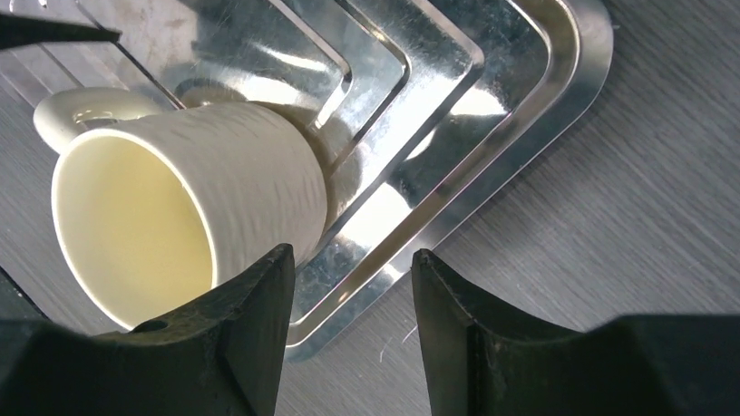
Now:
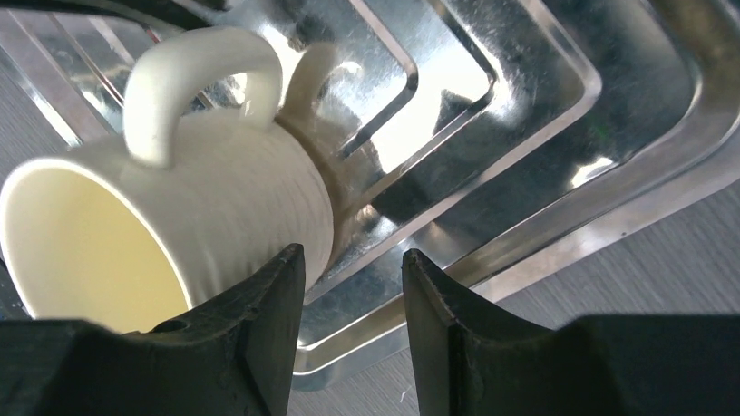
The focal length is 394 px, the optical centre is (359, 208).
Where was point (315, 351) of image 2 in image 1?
[303, 324]
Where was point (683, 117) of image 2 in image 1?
[545, 70]
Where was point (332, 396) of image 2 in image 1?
[323, 368]
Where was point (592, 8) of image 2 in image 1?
[465, 0]
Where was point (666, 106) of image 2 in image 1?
[532, 63]
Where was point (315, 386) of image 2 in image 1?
[304, 357]
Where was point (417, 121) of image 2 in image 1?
[359, 103]
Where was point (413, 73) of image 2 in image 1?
[347, 69]
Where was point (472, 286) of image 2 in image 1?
[420, 236]
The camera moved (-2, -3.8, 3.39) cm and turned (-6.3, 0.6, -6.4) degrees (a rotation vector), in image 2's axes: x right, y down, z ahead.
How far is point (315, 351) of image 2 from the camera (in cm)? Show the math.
Match in image 1: (303, 324)
Lens distortion: small
Without the rotation = (303, 324) rotated by (6.3, -0.6, 6.4) degrees = (290, 272)
Disparity in y = 272 - 351 = -79 px
Pixels from centre = 272 - 208 = 64 px
Depth = (focal length · move down - pixels from centre · move ahead) / disparity = (394 · (-3.8) - 64 · 3.39) / (-79) = (-1497.2 - 216.96) / (-79) = -1714.16 / (-79) = 21.7 cm
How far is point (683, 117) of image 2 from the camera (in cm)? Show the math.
Match in image 1: (545, 70)
Lens distortion: small
Without the rotation = (545, 70) rotated by (6.3, -0.6, 6.4) degrees = (565, 43)
Disparity in x = 565 - 683 = -118 px
Pixels from centre = 565 - 359 = 206 px
Depth = (focal length · move right - pixels from centre · move ahead) / disparity = (394 · (-2) - 206 · 3.39) / (-118) = (-788 - 698.34) / (-118) = -1486.34 / (-118) = 12.6 cm
